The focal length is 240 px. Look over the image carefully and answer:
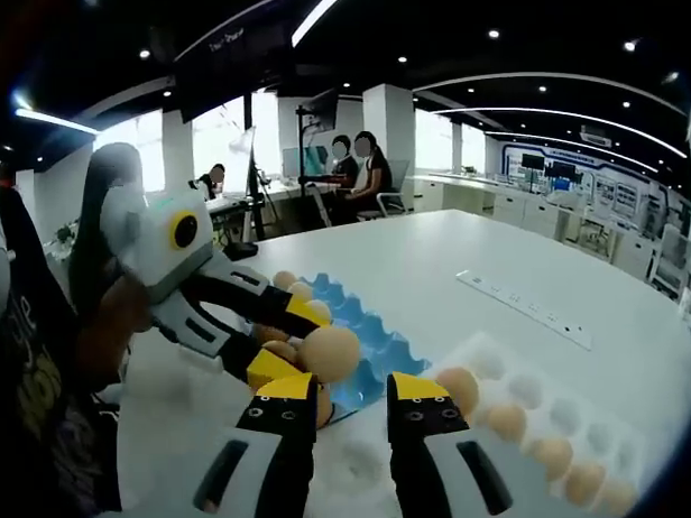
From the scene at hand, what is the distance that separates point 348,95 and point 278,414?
538.6 cm

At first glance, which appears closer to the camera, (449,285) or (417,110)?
(449,285)

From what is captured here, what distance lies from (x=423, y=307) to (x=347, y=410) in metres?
0.215

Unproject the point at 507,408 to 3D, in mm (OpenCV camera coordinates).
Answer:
(114, 105, 112)

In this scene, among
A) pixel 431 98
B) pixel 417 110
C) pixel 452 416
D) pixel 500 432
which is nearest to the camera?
pixel 452 416

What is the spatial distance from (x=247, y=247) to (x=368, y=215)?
1643mm

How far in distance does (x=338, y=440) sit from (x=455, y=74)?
15.071 feet

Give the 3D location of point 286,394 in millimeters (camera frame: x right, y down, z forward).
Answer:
(-24, 53, 81)

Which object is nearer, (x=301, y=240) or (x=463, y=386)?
(x=463, y=386)

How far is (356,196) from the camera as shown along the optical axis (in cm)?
211.1

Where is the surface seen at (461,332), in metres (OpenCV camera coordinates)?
(0.150, 0.095, 0.271)

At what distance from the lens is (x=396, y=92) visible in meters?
3.515

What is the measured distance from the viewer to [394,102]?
356.4 cm

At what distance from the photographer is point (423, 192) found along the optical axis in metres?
3.170

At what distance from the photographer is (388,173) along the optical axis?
202.4 cm

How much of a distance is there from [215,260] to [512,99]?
18.392 ft

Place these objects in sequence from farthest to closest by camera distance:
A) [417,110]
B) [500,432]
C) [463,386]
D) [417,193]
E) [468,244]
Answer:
[417,110] > [417,193] > [468,244] > [463,386] > [500,432]

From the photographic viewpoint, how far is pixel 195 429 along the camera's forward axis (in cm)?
14.5

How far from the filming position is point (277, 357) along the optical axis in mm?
133

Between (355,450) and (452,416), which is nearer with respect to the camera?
(452,416)

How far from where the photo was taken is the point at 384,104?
3.516 metres

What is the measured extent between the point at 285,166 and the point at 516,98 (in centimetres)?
482.8

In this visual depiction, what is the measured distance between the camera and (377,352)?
223 millimetres
